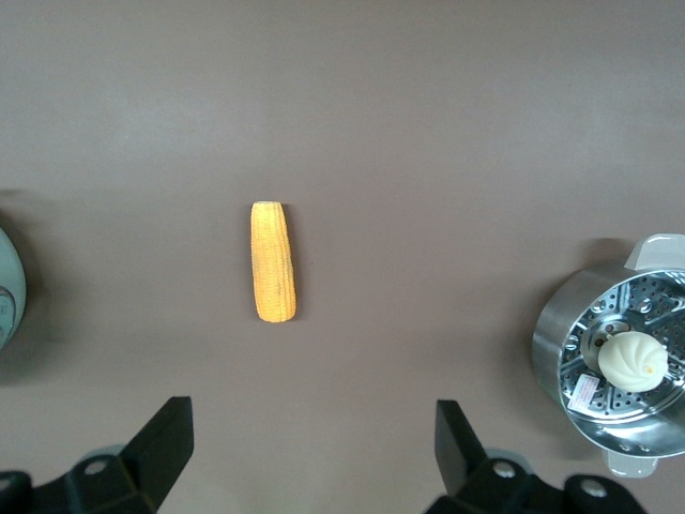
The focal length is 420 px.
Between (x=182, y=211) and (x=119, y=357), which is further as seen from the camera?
(x=119, y=357)

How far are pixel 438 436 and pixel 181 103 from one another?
0.516 metres

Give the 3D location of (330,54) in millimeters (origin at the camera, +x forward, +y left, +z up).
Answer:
(506, 18, 251)

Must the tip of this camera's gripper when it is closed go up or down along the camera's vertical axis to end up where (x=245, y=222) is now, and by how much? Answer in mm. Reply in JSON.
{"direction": "up", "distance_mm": 108}

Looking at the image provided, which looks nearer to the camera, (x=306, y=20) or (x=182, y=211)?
(x=306, y=20)

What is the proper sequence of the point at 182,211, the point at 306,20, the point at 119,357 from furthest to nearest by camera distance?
the point at 119,357
the point at 182,211
the point at 306,20

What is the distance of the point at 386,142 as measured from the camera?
0.523 m

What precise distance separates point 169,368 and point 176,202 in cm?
23.4

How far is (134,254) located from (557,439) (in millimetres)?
645

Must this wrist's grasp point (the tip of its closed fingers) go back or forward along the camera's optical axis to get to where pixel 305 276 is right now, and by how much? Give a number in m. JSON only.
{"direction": "forward", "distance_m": 0.391}

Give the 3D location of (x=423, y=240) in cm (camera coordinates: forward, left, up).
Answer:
(54.3, -10.2, 2.4)

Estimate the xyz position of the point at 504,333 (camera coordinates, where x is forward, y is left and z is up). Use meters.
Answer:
(0.563, -0.217, -0.102)

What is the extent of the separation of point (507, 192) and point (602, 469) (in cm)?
43.0

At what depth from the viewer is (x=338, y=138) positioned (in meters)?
0.523

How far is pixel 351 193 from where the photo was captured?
0.535 meters

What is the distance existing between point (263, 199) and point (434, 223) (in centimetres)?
22.3

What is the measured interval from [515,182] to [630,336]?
25.6 centimetres

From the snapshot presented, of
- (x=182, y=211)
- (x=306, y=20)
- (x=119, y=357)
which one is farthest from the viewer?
(x=119, y=357)

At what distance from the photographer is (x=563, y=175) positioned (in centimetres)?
52.6

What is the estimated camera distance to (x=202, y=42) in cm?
50.6

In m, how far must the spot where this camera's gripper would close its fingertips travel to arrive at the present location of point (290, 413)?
0.461

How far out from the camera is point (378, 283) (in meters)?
0.554

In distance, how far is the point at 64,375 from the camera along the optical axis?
0.586 metres

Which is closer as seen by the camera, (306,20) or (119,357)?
(306,20)

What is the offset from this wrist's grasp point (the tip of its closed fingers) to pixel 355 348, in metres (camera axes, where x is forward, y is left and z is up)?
(0.407, -0.025, -0.064)

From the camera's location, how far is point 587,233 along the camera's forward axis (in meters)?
0.538

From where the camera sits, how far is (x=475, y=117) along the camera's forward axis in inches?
20.29
